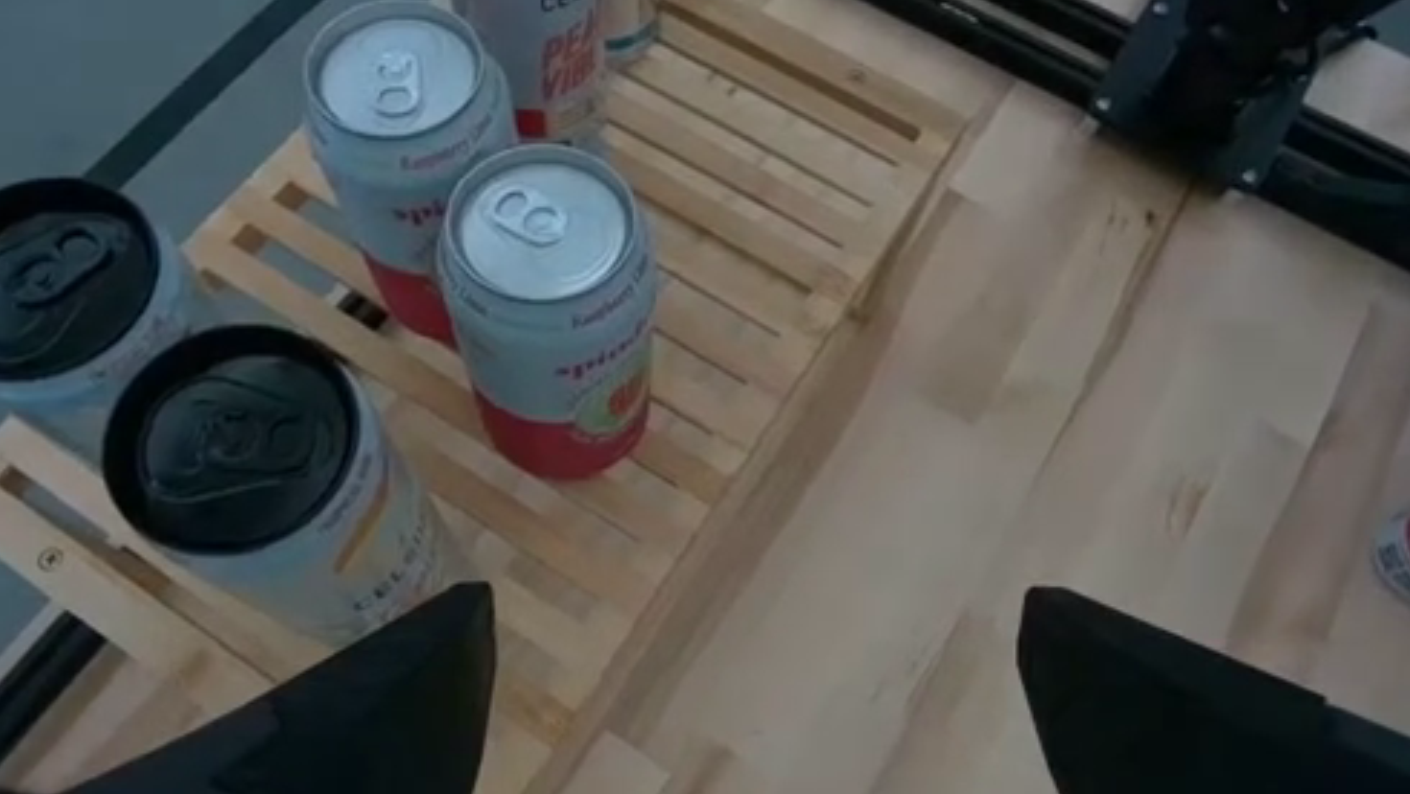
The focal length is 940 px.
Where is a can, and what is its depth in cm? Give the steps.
Pixel: (401, 76)
Edge pixels: (339, 203), (509, 124)
Size in the image = √((509 - 339)² + (203 - 124)²) = 187 px
Real size ≈ 6.0 cm
Depth = focal length · real size / size in the image = 940 · 6.0 / 187 = 30.2 cm
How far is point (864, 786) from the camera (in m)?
0.49
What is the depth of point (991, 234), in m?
0.62
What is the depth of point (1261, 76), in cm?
56.7
